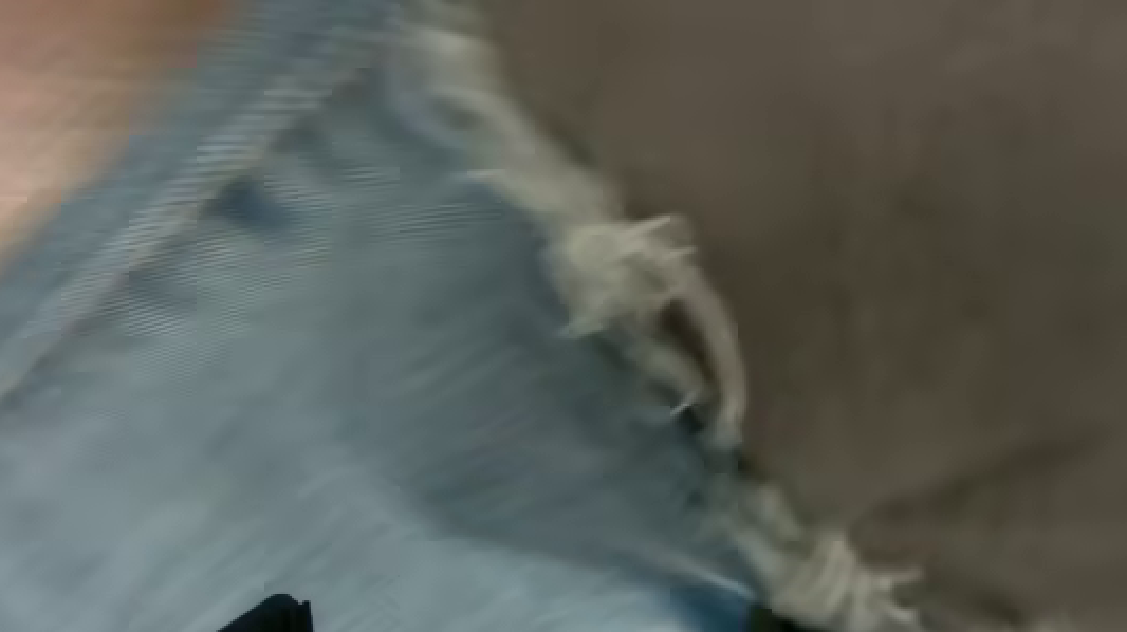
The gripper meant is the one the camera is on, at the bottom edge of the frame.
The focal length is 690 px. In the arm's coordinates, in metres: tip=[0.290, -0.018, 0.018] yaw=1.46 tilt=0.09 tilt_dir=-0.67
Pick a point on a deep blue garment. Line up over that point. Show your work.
Deep blue garment: at (261, 398)
Where the gripper would land: (534, 524)
Error right in the picture ≈ -0.042 m
Error up in the picture ≈ 0.023 m
Picture right, in the arm's axes = (cos(yaw), sin(yaw)) = (cos(1.46), sin(1.46)) = (0.111, 0.994)
Picture up, in the arm's axes = (-sin(yaw), cos(yaw)) = (-0.994, 0.111)
Move = error right × picture right + error up × picture up = -0.042 × (0.111, 0.994) + 0.023 × (-0.994, 0.111) = (-0.028, -0.039) m
Goal = tip + move = (0.290, -0.018) + (-0.028, -0.039) = (0.262, -0.057) m
Length of the move = √((-0.028)² + (-0.039)²) = 0.048 m
Lined up already (within 0.02 m)? 0.048 ≥ 0.02, so no
